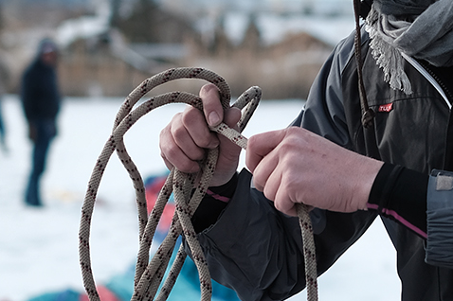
**Question:** From the camera, how far is the jacket cuff @ 442,218?
**Answer:** Roughly 5.8 ft.

**Question:** At what distance from the camera does the surface at 442,237 appear?
**Answer:** 5.8 ft, roughly.

**Question:** Looking at this photo, what's the depth of the surface at 425,83?
**Answer:** Estimated at 6.8 ft.

**Question:** Is the camera more than 11 ft away from the gray scarf @ 431,14? Answer yes or no.
**Answer:** No

**Question:** At what distance from the camera does the surface at 210,200 appear?
**Answer:** 7.1 ft from the camera.

